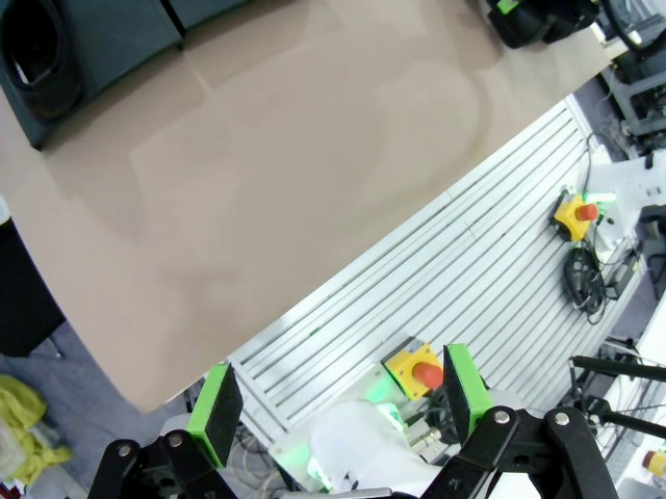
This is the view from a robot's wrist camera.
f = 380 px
how far away is the spot at (121, 167) from the camera in this shot
A: 20.2cm
B: 76.1cm
C: 39.2cm
C
In the actual world, the spot at (144, 262) is how far from the spot at (121, 167)?
A: 11.8cm
B: 17.6cm
A
What's the depth to the spot at (144, 262)?
A: 25.1cm
B: 40.1cm
B
Does the spot at (559, 232) lie beyond 30cm of the camera?
A: Yes
B: No
A
Which one is more in the foreground, the spot at (654, 326) or the spot at (610, 121)?
A: the spot at (654, 326)
B: the spot at (610, 121)
A
Of the spot at (346, 113) and the spot at (427, 288), which has the smaller depth?
A: the spot at (427, 288)
B: the spot at (346, 113)
B
